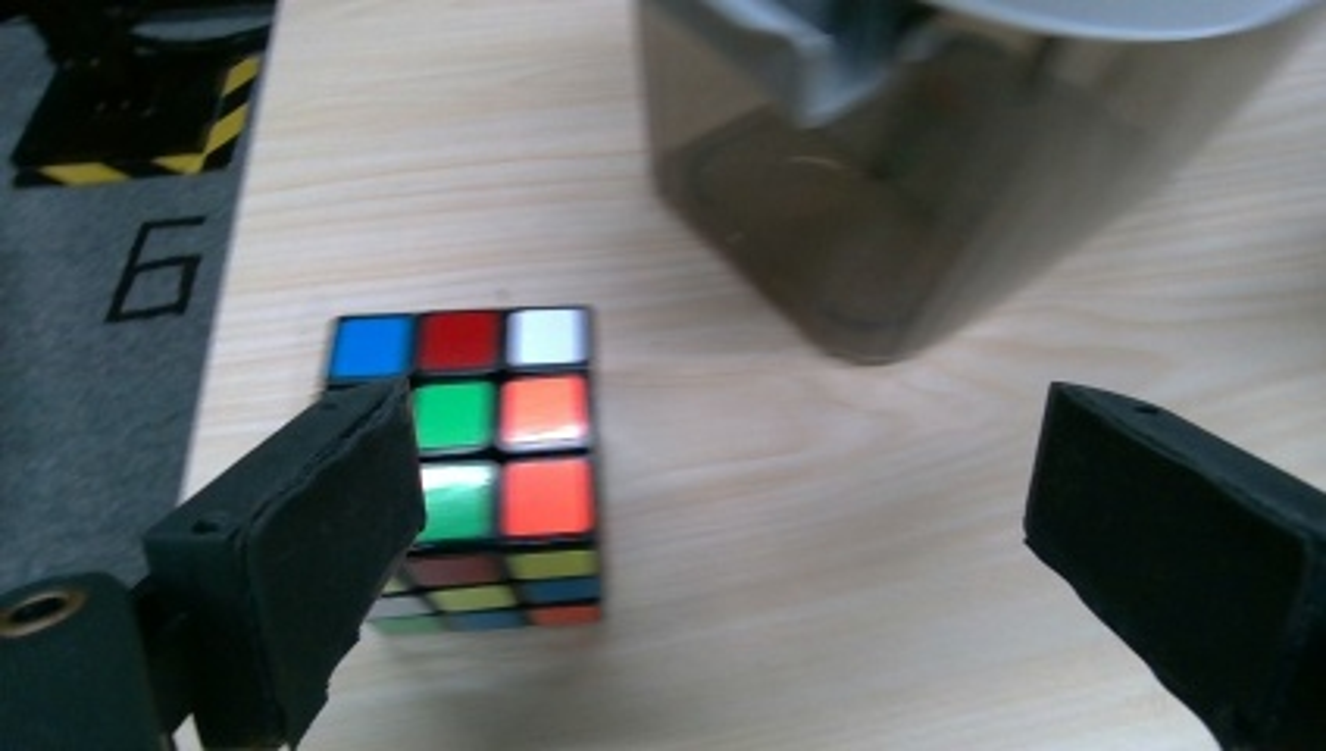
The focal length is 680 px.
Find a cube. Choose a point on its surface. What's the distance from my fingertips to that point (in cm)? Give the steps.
Where the fingertips would meet: at (721, 421), depth ≈ 11.4 cm
Cube: at (505, 561), depth ≈ 12.9 cm
Forward = object depth − fingertip depth = 12.9 − 11.4 = 1.5 cm
Right of the fingertips ≈ -4.0 cm
Down from the fingertips ≈ 2.8 cm
Straight-line distance = √(forward² + right² + down²) = √(1.5² + (-4.0)² + 2.8²) = 5.1 cm
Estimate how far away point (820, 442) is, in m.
0.200
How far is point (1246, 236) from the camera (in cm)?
25.3
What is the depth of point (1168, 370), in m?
0.218
